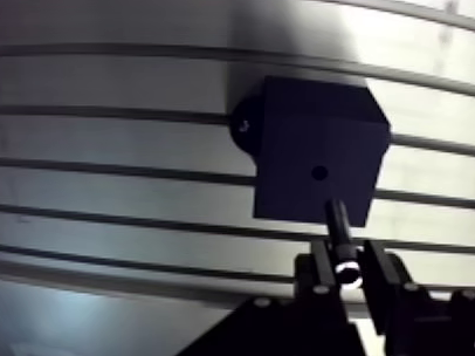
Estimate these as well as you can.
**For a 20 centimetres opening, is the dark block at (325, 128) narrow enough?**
Yes

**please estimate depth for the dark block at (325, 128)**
25.3 centimetres

